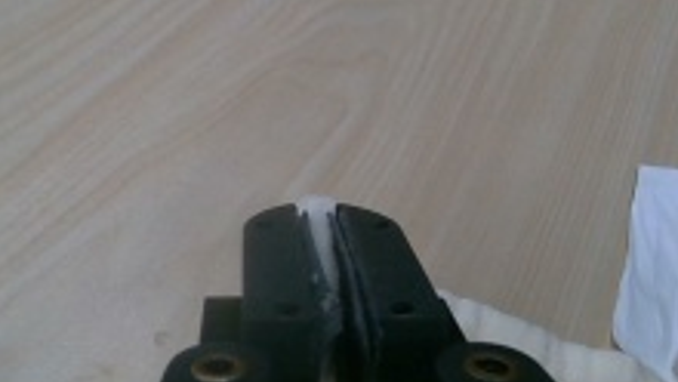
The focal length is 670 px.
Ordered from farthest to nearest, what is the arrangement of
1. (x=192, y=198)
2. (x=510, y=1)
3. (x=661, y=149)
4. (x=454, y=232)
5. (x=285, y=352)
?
(x=510, y=1) → (x=661, y=149) → (x=454, y=232) → (x=192, y=198) → (x=285, y=352)

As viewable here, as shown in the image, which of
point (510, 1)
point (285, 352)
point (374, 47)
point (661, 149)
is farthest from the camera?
point (510, 1)

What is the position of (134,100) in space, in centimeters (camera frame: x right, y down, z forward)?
(-5.9, -2.6, 18.7)

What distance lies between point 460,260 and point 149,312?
0.296ft

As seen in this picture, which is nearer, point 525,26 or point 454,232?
point 454,232

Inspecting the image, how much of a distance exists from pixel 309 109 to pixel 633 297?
0.112 m

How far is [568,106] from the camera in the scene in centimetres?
25.6

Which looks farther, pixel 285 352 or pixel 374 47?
pixel 374 47

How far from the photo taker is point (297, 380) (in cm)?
7.8

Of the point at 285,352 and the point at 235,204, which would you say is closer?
the point at 285,352

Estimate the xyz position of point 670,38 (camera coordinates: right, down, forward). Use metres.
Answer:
(0.140, -0.065, 0.309)

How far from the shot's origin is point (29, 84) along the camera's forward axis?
17.8 cm

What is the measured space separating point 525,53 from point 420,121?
67 mm

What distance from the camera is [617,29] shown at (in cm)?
29.9

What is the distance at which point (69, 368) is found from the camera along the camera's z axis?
138 mm

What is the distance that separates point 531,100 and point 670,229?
0.063 meters

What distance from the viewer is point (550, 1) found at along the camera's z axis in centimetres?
29.4

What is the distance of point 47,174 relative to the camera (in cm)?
16.4

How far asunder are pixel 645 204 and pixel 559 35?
81mm

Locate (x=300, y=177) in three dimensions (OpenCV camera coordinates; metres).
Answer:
(-0.012, -0.004, 0.193)

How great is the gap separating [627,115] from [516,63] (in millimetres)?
46

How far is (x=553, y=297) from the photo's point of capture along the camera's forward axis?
7.88 inches

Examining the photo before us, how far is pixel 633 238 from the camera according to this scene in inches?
8.91
